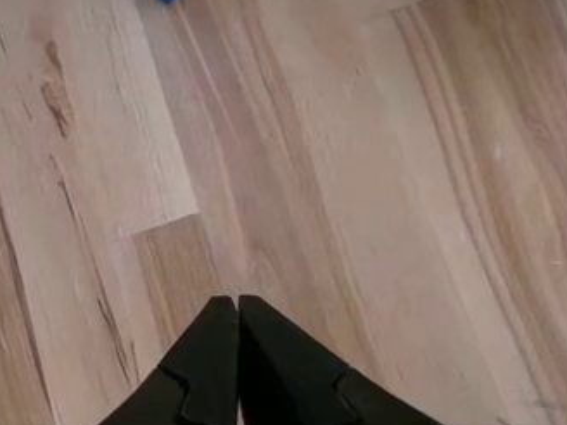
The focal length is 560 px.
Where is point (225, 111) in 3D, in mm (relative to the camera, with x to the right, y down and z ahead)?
(-26, -44, 247)

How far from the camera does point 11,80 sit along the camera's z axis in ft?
0.836

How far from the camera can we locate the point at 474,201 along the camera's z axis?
0.771 feet

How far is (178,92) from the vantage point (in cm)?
24.9

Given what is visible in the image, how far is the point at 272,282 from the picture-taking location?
232mm

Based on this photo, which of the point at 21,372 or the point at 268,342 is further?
the point at 21,372

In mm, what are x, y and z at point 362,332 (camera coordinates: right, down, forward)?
(29, 47, 227)

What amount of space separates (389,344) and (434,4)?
14.3 cm

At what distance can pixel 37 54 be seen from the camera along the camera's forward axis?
0.842 ft

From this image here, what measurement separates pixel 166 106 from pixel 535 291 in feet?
0.545

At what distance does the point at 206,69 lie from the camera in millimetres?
251

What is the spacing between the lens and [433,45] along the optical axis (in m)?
0.248

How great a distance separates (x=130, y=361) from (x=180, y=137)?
0.100m

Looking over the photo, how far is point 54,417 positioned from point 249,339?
0.594 ft

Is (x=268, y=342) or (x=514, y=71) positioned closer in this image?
(x=268, y=342)

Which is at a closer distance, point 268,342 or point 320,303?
point 268,342

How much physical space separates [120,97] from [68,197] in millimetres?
52

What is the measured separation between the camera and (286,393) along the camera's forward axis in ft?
0.225

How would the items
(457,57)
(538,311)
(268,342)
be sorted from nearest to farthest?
(268,342)
(538,311)
(457,57)

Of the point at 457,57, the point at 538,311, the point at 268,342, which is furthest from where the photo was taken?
the point at 457,57

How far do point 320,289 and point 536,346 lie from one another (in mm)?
80

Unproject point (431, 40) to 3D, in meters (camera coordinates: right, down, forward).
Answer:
(0.060, -0.072, 0.248)

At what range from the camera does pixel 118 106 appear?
250mm
